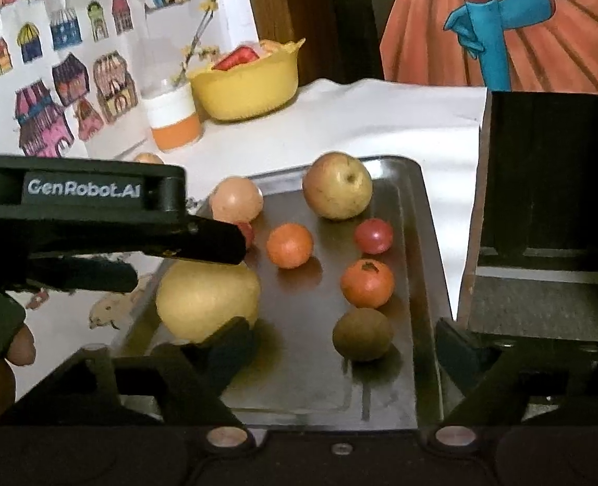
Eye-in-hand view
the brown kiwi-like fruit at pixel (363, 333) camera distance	18 centimeters
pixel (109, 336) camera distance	26 centimeters
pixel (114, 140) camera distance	53 centimeters
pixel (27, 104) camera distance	39 centimeters
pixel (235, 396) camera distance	20 centimeters
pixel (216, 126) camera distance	65 centimeters
